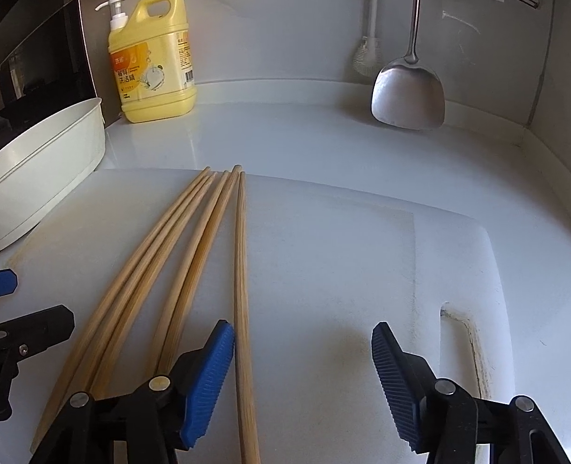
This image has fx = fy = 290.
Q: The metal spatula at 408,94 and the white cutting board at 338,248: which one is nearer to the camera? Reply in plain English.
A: Pretty sure it's the white cutting board.
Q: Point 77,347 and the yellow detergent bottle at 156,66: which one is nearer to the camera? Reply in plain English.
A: Pretty sure it's point 77,347.
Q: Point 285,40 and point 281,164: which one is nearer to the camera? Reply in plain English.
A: Pretty sure it's point 281,164.
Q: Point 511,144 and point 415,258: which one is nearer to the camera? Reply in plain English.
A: Pretty sure it's point 415,258.
